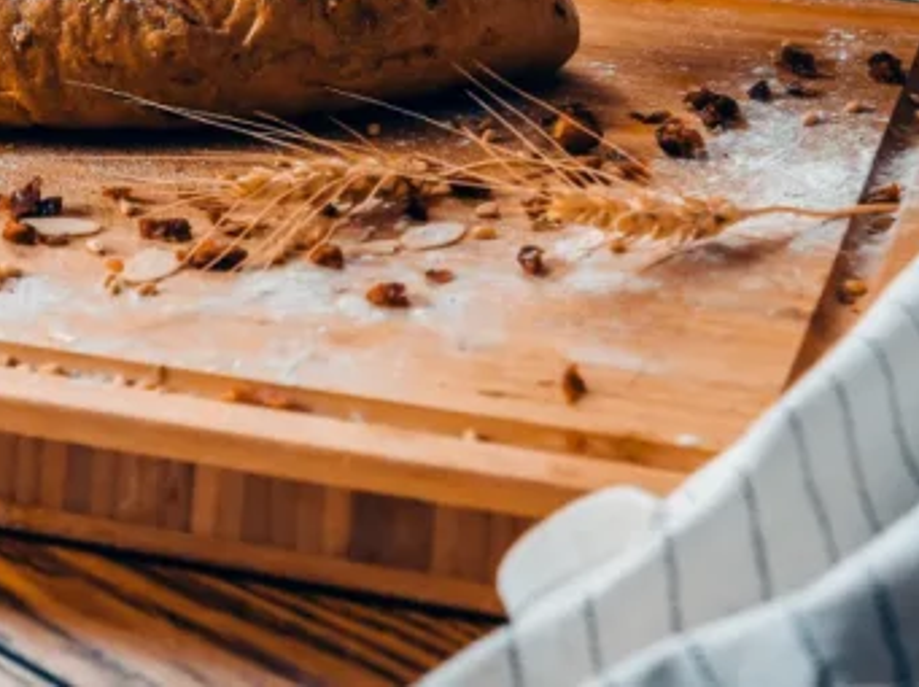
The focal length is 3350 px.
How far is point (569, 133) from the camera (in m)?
0.935
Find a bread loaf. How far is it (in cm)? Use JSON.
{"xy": [187, 17], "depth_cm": 94.0}
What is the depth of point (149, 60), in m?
0.935
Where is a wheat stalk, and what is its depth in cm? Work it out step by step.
Position in the image: (421, 176)
Endpoints: (125, 187), (890, 208)
Span in the image = √((890 − 125)² + (208 − 187)²) = 765 px
Real span ≈ 20.5 cm
Distance from the camera = focal length × real span ÷ span in the image = 3350 × 20.5 ÷ 765 = 89.8 cm
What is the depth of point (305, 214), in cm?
88.0
